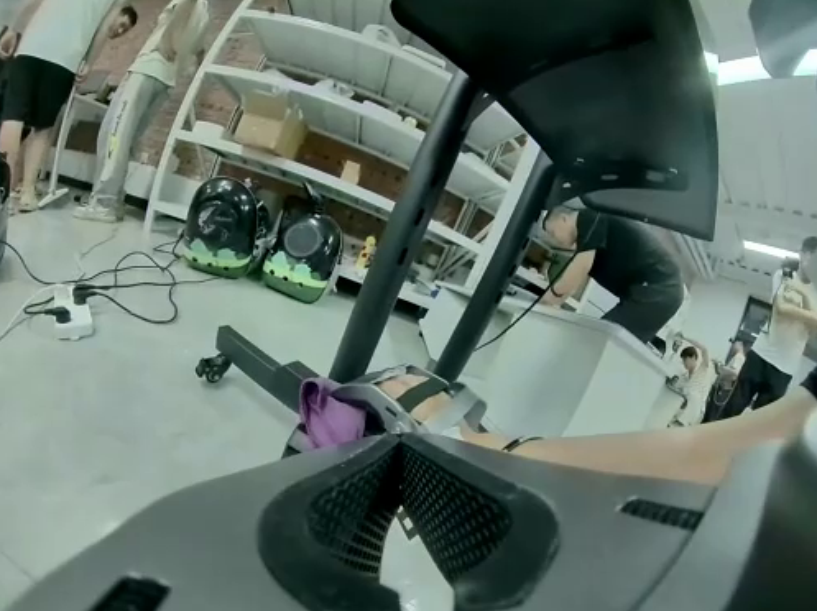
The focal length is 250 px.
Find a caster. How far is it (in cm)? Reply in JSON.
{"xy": [212, 370], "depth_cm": 43.6}
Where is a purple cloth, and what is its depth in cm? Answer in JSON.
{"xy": [332, 422], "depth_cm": 25.5}
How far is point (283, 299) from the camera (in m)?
1.059
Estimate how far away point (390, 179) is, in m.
1.833
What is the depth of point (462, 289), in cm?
105.5
